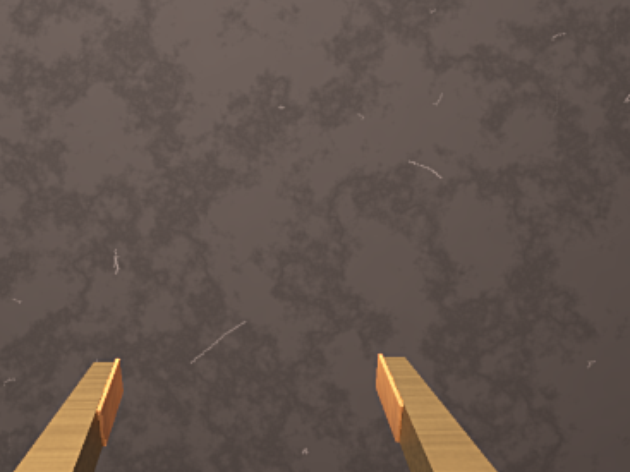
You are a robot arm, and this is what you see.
> At what distance from the camera does pixel (256, 414) appear?
around 32.7 cm
> Q: distance between pixel (162, 249) and pixel (170, 133)?
around 7.0 cm
> what depth is pixel (170, 133) at
around 32.3 cm
